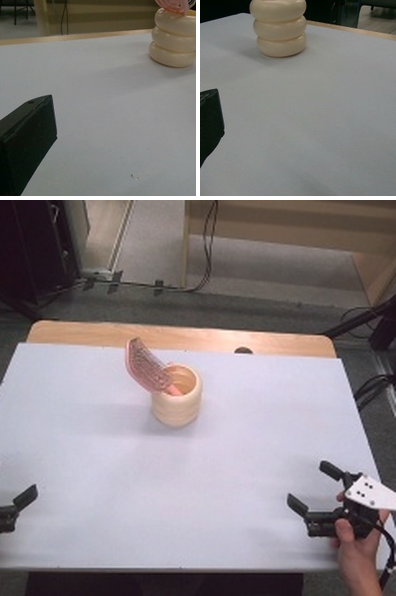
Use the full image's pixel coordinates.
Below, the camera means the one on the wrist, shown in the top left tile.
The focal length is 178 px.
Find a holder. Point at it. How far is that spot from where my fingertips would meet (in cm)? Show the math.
Where the fingertips would meet: at (139, 101), depth ≈ 11.2 cm
Holder: at (178, 37), depth ≈ 32.8 cm
Ahead = object depth - fingertip depth = 32.8 - 11.2 = 21.6 cm
Right of the fingertips ≈ 9.1 cm
Down from the fingertips ≈ -11.4 cm
Distance = √(ahead² + right² + down²) = √(21.6² + 9.1² + (-11.4)²) = 26.1 cm
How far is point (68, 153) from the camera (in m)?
0.178
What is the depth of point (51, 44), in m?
0.401
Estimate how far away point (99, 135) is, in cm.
20.2
